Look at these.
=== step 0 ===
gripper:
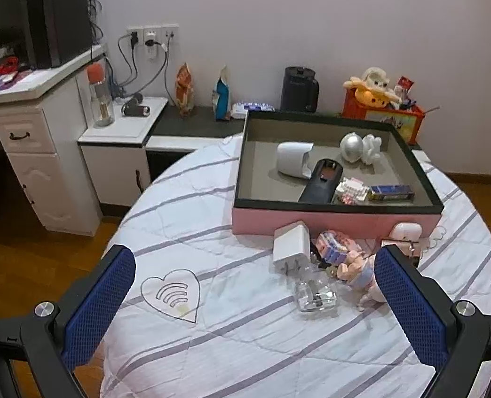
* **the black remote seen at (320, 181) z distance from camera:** 41.5 cm.
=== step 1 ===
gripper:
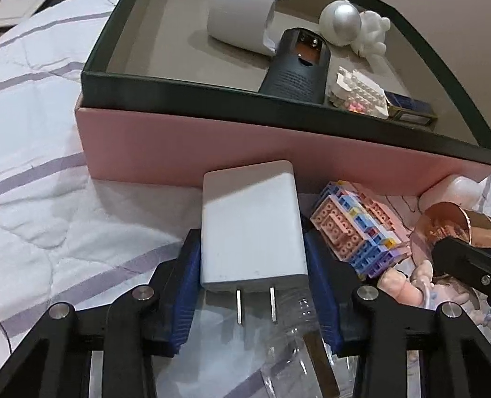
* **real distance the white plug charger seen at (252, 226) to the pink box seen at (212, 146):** 3.4 cm.
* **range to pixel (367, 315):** 7.2 cm.
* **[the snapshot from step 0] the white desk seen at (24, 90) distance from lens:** 69.5 cm.
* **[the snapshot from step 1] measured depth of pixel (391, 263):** 11.4 cm.
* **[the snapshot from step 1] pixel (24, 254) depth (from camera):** 9.2 cm.
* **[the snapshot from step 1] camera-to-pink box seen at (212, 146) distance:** 11.0 cm.
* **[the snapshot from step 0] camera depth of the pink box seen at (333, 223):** 34.0 cm.
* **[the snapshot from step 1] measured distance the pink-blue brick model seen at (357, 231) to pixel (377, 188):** 6.0 cm.
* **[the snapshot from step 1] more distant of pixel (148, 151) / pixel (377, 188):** Pixel (377, 188).
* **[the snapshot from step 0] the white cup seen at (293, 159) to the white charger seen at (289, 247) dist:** 15.4 cm.
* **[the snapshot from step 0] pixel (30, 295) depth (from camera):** 94.0 cm.
